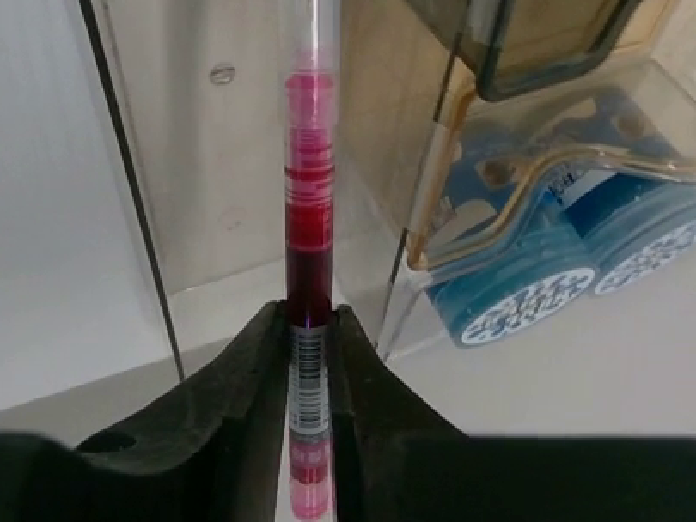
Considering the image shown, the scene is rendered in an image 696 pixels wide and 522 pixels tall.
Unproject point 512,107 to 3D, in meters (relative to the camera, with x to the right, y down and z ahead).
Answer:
(0.067, -0.063, 0.275)

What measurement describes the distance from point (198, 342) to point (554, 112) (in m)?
0.20

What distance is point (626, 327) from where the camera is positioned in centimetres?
45.3

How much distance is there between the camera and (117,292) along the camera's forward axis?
27.2 centimetres

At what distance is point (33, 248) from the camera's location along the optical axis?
23.0 centimetres

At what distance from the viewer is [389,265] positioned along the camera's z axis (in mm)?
230

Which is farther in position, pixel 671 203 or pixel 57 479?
pixel 671 203

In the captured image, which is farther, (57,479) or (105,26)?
(105,26)

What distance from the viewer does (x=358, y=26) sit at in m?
0.20

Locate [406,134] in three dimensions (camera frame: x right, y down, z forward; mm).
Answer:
(16, -36, 189)

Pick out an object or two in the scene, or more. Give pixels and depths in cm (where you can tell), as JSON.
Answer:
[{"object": "gripped red pen", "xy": [310, 165], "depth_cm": 12.9}, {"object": "brown-tinted clear box", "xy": [593, 12]}]

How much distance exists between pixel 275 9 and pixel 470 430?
0.28 metres

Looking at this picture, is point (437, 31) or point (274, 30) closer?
point (437, 31)

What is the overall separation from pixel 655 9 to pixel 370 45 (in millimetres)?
147

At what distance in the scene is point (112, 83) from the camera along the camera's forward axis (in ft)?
0.62

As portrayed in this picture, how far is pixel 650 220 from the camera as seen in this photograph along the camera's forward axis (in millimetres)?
265

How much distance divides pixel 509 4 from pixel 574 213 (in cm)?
16.4

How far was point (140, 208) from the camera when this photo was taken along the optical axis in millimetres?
237
